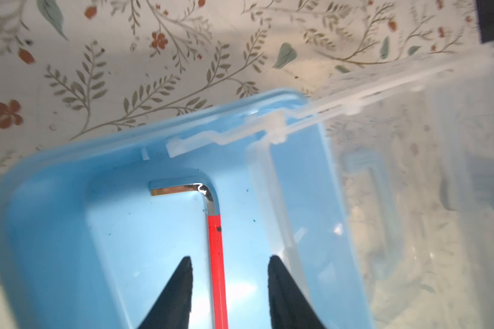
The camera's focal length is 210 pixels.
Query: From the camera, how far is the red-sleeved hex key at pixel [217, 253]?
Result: roughly 0.164 metres
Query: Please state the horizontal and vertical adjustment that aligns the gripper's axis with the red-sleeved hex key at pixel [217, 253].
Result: left 0.008 metres; down 0.054 metres
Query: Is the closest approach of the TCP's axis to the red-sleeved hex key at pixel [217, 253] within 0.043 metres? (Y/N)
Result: N
